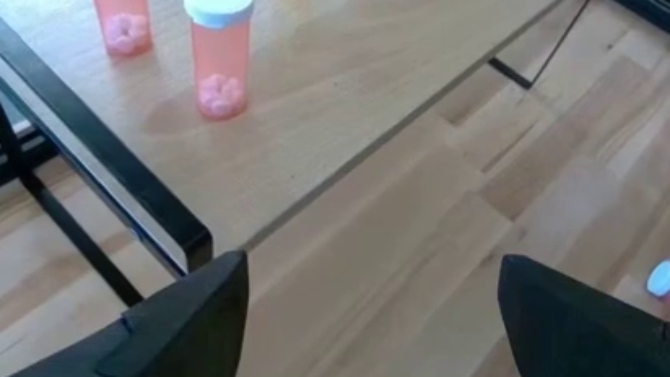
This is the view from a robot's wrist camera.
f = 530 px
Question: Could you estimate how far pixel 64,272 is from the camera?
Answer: 34.1 cm from the camera.

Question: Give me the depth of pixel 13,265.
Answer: Estimated at 33.8 cm.

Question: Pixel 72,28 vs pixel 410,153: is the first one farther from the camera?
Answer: No

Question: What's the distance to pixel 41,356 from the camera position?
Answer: 31.3 cm or so.

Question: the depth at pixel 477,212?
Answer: About 42.2 cm.

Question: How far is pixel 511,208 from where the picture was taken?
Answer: 42.9 cm or so.

